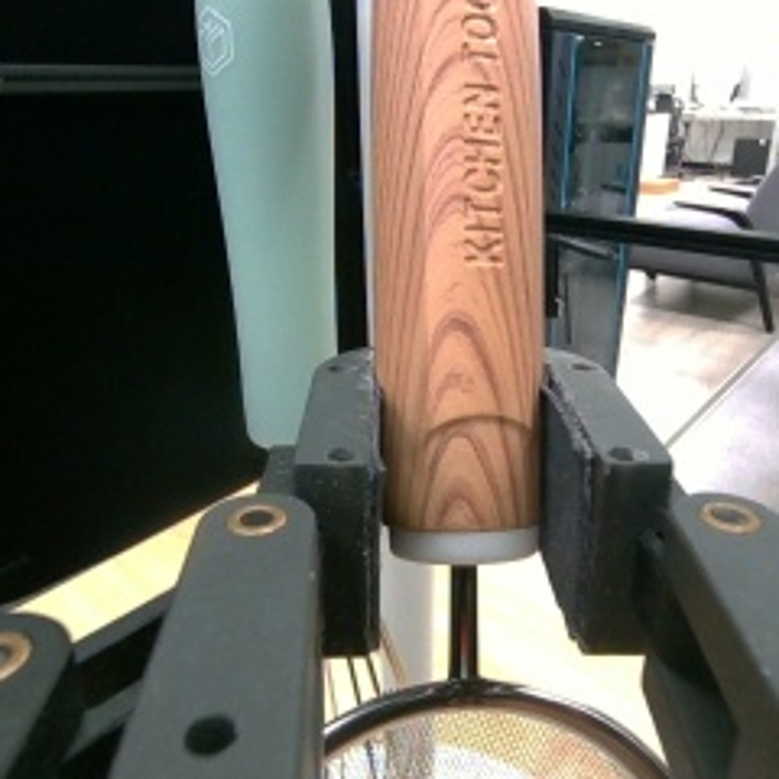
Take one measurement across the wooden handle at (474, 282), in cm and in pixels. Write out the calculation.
Real span ≈ 2.2 cm
Endpoints: (378, 282), (540, 282)
Span in pixels = 540 − 378 = 162 px
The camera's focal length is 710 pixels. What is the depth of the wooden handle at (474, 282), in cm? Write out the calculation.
Depth = focal length × real span ÷ span in pixels = 710 × 2.2 ÷ 162 = 9.6 cm
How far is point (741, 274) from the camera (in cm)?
291.0
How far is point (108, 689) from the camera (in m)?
0.07
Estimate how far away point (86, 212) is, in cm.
110.9
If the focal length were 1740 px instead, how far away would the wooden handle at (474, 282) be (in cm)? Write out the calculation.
Depth = focal length × real span ÷ span in pixels = 1740 × 2.2 ÷ 162 = 23.6 cm
